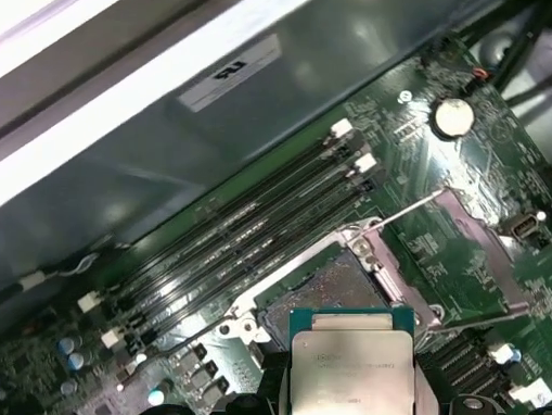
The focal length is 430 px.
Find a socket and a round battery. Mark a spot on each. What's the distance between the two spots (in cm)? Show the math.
Socket: pixel (332, 296), depth ~ 22.0 cm
Round battery: pixel (453, 116), depth ~ 22.4 cm
Gap in the image plane ~ 11.2 cm
Depth gap = 22.4 - 22.0 = 0.4 cm
Straight-line distance = sqrt(gap in the image plane**2 + depth gap**2) = sqrt(11.2**2 + 0.4**2) = 11.2 cm
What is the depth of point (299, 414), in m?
0.148
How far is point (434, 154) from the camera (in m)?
0.229
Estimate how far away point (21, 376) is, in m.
0.218
